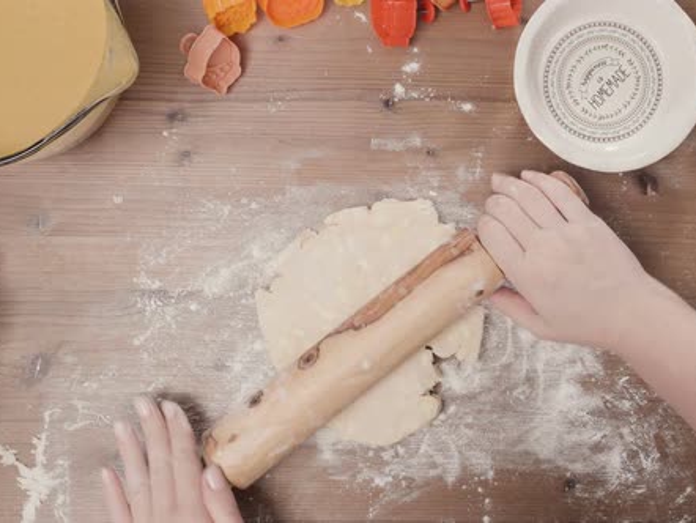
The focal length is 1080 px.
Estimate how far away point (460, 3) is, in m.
0.924
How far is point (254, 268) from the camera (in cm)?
92.9
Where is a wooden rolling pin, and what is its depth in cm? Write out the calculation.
Position in the image: (355, 358)
Edges: (219, 465), (575, 181)
Apparent size = sqrt((575 - 219)^2 + (465 - 181)^2) = 455 px
Actual size: about 36.3 cm
Depth = focal length * actual size / apparent size = 1080 * 36.3 / 455 = 86.2 cm
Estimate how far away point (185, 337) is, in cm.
92.9
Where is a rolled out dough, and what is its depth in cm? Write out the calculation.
Position in the image: (351, 285)
Edges: (336, 213), (402, 437)
Apparent size = sqrt((402 - 336)^2 + (437 - 213)^2) = 234 px
Actual size: about 19.8 cm
Depth = focal length * actual size / apparent size = 1080 * 19.8 / 234 = 91.4 cm
